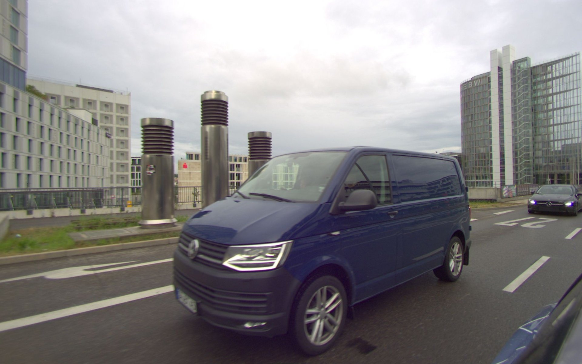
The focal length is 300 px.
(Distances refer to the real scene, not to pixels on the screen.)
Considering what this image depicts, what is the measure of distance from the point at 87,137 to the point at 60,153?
14243 millimetres

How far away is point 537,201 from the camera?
555 inches

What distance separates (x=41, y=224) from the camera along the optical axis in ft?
38.3

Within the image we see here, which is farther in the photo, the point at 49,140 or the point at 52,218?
the point at 49,140

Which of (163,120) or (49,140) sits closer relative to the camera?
(163,120)

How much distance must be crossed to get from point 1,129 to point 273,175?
194ft

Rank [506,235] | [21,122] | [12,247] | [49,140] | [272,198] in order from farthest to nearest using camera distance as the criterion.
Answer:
[49,140] → [21,122] → [506,235] → [12,247] → [272,198]

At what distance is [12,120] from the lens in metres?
47.2

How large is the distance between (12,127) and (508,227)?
2492 inches

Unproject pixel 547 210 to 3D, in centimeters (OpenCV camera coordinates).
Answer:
(1209, 144, 1399)

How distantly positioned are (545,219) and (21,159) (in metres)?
65.5

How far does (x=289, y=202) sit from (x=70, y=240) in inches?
250

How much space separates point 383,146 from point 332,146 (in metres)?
0.76

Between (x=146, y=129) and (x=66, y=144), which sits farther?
(x=66, y=144)

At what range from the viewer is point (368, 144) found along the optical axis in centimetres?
364

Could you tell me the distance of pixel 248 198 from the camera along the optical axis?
3.37 meters

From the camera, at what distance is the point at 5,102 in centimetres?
4574

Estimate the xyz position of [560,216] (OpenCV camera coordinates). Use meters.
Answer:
(11.85, 1.57, 13.06)

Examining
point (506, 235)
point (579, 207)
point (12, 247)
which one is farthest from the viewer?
point (579, 207)

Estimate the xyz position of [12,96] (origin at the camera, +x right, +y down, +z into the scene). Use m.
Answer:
(-43.08, -12.40, 47.23)

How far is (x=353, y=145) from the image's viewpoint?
3.56 m

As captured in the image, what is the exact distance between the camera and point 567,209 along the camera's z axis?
44.5 feet

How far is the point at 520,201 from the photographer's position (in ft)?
66.9
